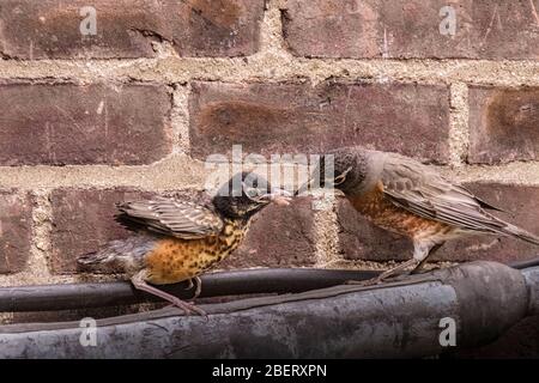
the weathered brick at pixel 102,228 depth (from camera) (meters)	0.973
